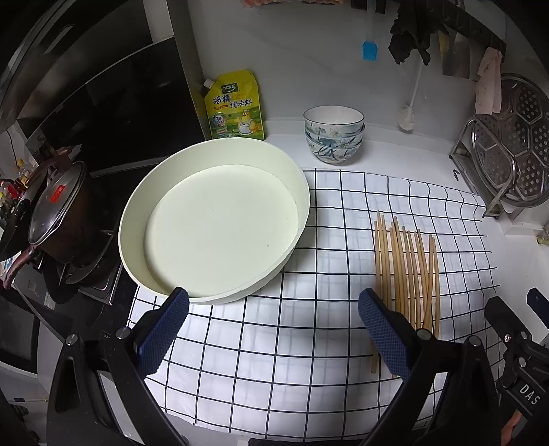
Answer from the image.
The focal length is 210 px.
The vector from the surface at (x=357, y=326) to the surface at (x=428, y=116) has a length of 51.4 centimetres.
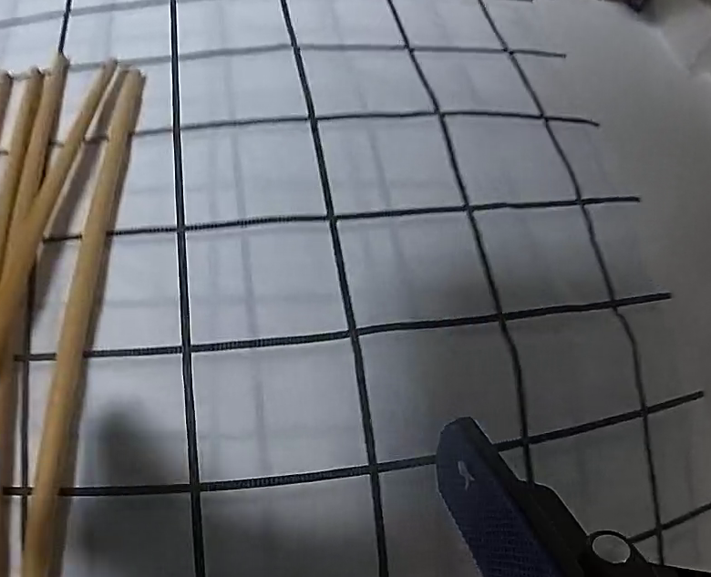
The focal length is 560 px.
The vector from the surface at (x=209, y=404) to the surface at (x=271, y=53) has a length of 13.5 centimetres.
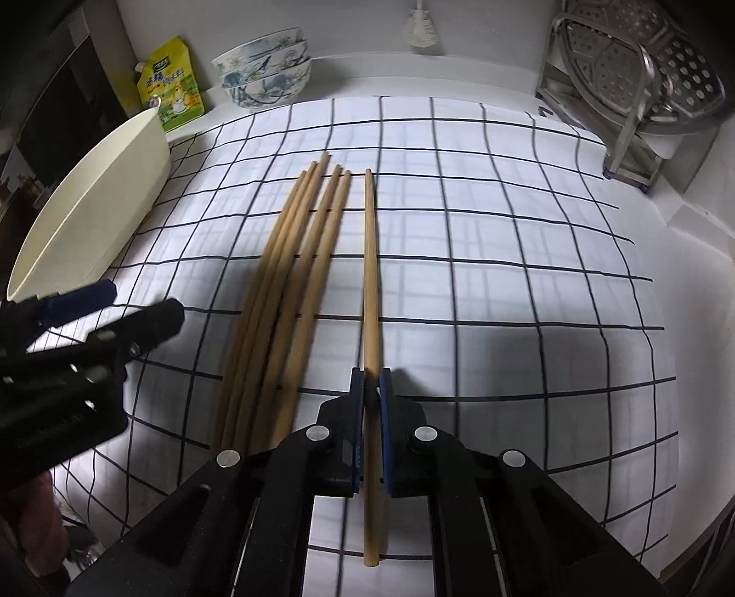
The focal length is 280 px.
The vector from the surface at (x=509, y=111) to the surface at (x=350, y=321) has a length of 23.6 centimetres.
